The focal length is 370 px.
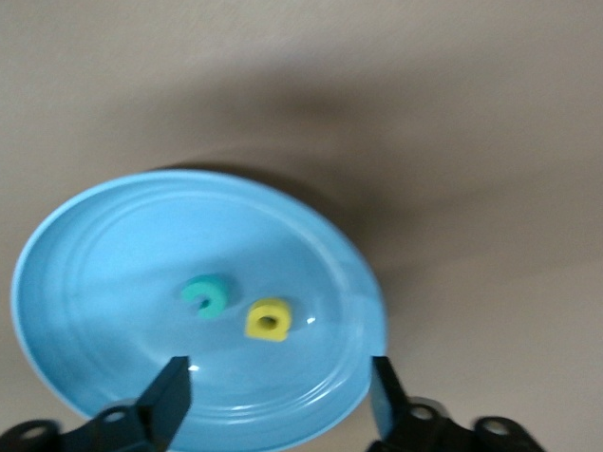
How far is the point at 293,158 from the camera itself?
0.180 m

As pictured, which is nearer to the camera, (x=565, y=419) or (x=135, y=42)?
(x=135, y=42)

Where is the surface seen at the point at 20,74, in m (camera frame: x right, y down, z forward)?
(-0.125, -0.067, 0.164)

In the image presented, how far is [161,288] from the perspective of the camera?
206 mm

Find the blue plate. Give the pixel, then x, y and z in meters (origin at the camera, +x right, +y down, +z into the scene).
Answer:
[111,244], at (-0.099, 0.010, 0.192)

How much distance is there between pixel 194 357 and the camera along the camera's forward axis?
0.228m

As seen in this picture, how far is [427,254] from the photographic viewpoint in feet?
0.669

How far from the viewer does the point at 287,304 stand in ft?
0.689

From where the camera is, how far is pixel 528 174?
184 mm

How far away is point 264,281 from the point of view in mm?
203

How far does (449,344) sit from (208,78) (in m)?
0.207

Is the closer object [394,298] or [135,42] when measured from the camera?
[135,42]

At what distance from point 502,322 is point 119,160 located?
237mm

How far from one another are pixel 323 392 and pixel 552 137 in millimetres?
189

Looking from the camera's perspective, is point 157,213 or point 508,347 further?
point 508,347

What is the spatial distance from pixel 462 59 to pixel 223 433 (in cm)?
25.8

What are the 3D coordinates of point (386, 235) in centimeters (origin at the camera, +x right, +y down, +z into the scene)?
(4.6, 0.5, 19.8)

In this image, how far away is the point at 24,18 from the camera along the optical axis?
155 mm
